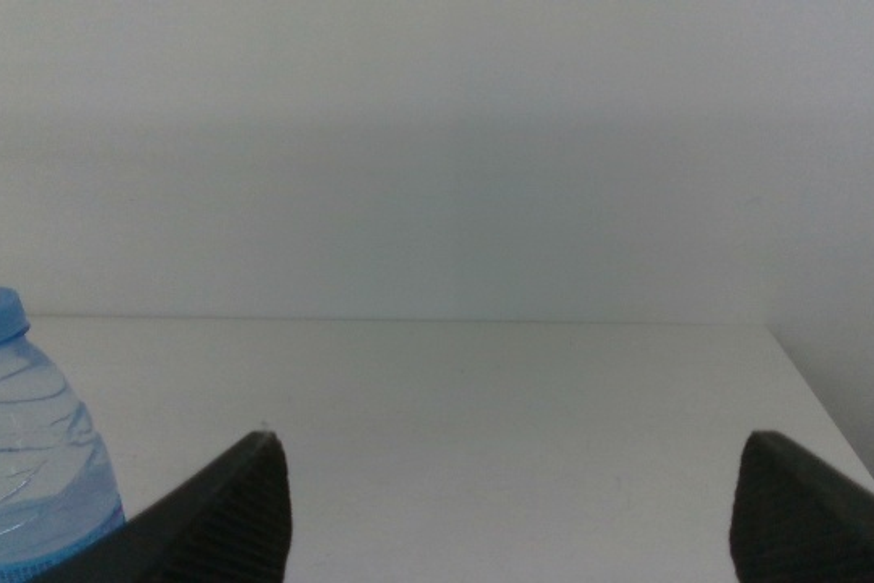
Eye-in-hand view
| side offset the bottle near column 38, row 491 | 17.1 cm to the left |
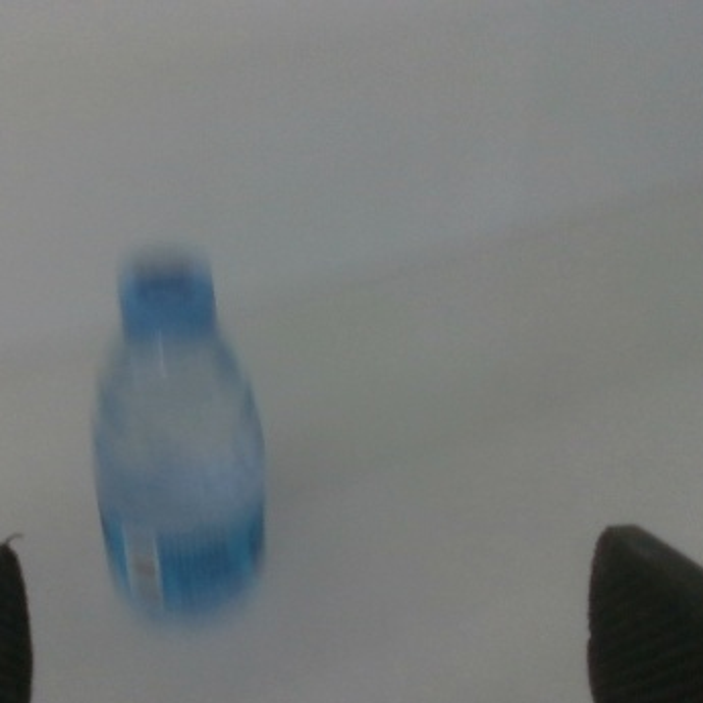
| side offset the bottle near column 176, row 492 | 4.0 cm to the left |
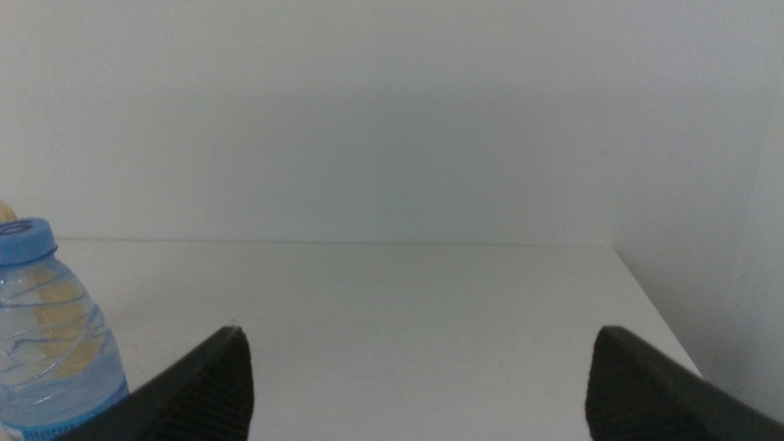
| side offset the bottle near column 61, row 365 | 17.2 cm to the left |
